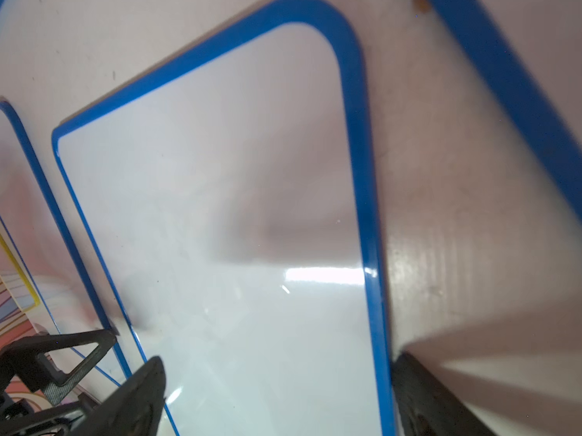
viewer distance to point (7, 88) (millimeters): 194
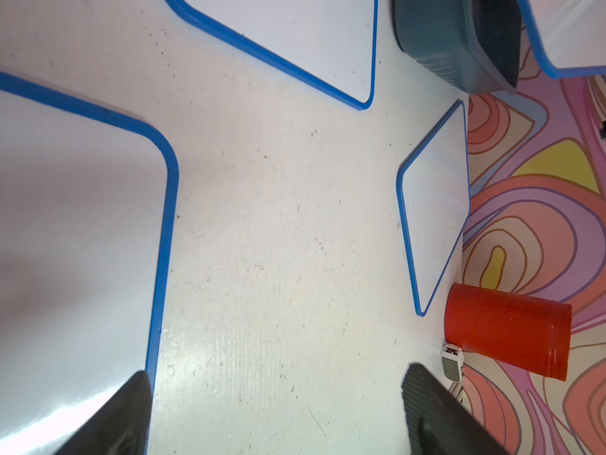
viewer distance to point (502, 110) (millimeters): 605
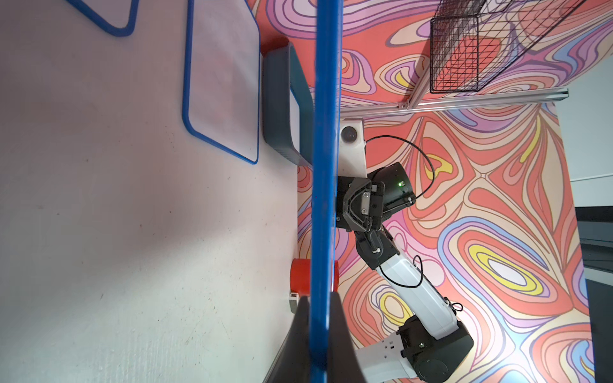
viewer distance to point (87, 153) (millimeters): 163
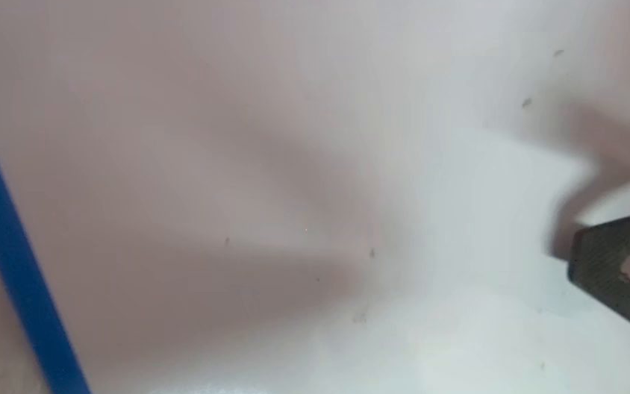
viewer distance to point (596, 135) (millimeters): 166
